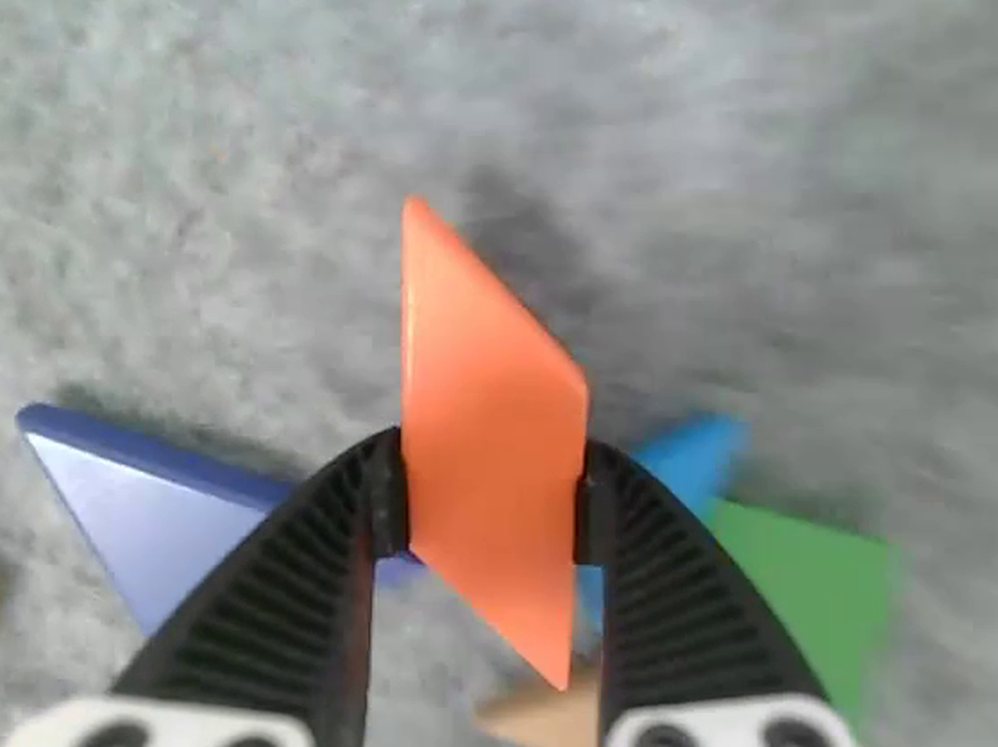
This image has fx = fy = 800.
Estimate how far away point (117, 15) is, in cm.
11.1
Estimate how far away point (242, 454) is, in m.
0.13
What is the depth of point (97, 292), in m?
0.12
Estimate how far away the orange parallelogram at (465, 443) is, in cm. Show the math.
Actual size ≈ 2.5 cm
Edges: (401, 443), (585, 443)
Size in the image = 585 - 401 = 184 px
Depth = focal length × actual size / size in the image = 800 × 2.5 / 184 = 10.9 cm
